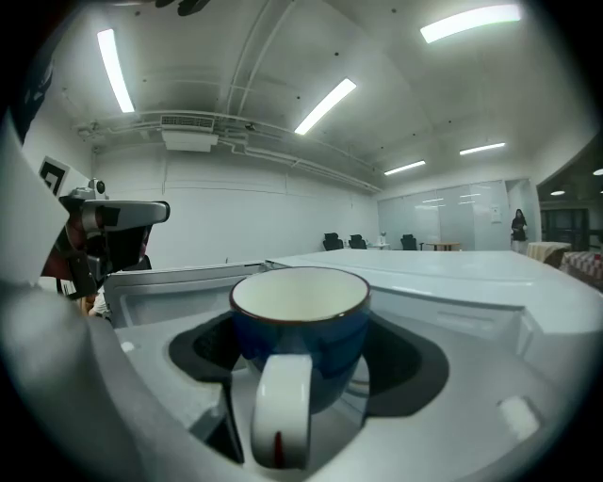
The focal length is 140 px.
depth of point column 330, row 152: 4.01 m
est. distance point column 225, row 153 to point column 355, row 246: 3.84 m
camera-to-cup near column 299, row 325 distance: 0.07 m
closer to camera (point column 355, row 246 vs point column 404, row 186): point column 355, row 246
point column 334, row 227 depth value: 4.27 m
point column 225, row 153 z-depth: 2.68 m
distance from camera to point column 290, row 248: 3.50 m
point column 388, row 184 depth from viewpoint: 4.90 m
